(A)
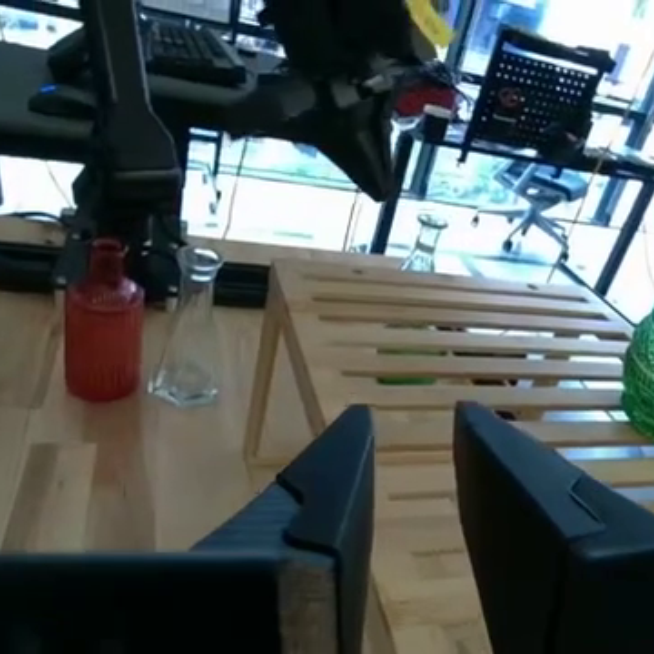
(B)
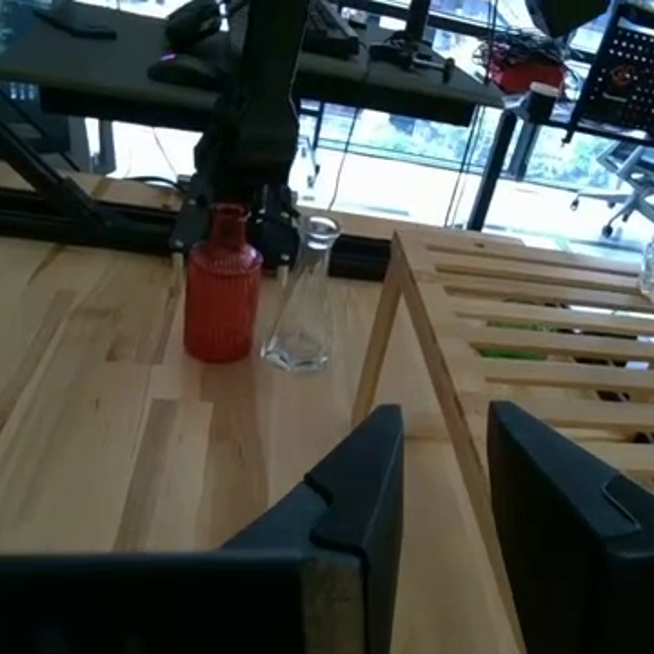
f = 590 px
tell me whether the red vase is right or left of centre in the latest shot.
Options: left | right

left

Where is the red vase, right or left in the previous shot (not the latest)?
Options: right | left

left

